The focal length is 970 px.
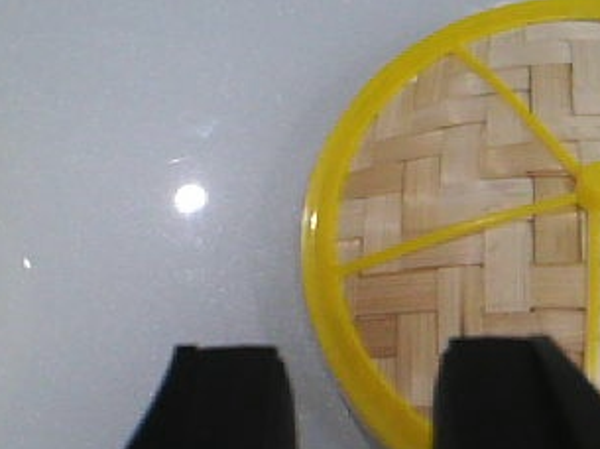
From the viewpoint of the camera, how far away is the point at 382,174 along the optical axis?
0.38 metres

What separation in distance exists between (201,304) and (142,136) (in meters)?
0.09

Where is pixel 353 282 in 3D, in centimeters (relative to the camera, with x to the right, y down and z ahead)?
(2.0, 2.1, 36.2)

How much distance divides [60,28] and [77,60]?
2.3cm

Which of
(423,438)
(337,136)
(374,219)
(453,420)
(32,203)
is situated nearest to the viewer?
(453,420)

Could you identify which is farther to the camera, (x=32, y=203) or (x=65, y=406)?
(x=32, y=203)

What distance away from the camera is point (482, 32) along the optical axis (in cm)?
40.5

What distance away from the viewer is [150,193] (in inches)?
16.37

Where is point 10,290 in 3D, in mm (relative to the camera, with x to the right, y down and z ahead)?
(-117, 26, 404)

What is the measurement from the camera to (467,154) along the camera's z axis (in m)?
0.37

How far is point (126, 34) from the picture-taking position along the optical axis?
18.06 inches

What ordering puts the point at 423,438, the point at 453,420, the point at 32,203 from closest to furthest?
the point at 453,420
the point at 423,438
the point at 32,203

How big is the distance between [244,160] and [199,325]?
0.249ft

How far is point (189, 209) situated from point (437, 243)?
4.44 inches

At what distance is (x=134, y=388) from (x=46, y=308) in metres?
0.05

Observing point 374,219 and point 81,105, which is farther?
point 81,105

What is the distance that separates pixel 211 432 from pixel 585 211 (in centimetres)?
27.0

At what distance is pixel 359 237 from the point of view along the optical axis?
0.37 m

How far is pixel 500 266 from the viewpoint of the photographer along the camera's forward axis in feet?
1.12

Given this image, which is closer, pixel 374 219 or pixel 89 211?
pixel 374 219

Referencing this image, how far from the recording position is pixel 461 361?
0.11 m

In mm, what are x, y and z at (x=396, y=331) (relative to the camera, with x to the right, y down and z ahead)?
(34, 38, 347)

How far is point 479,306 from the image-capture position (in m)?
0.34
